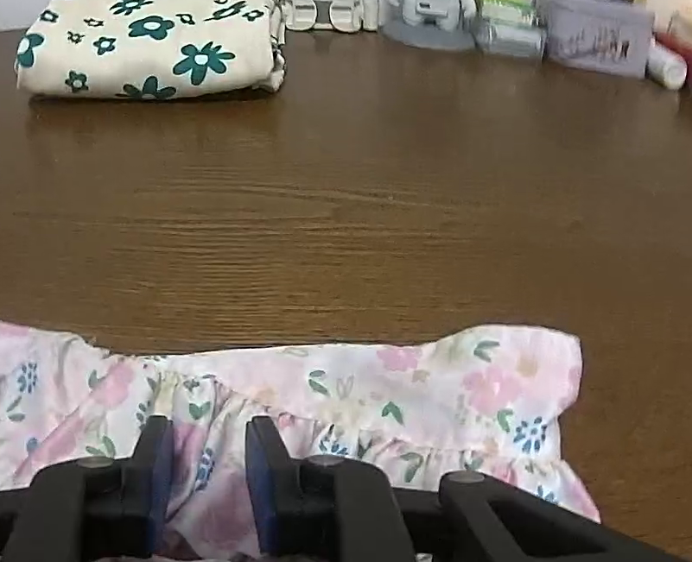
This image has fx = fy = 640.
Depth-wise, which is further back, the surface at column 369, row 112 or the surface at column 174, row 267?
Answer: The surface at column 369, row 112.
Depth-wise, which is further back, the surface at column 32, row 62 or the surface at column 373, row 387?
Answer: The surface at column 32, row 62.
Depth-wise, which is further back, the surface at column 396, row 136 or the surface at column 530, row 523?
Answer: The surface at column 396, row 136.
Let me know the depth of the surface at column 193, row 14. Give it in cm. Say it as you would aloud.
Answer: Thirty-nine centimetres.
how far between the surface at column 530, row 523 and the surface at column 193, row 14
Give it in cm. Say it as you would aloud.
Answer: Thirty-nine centimetres.
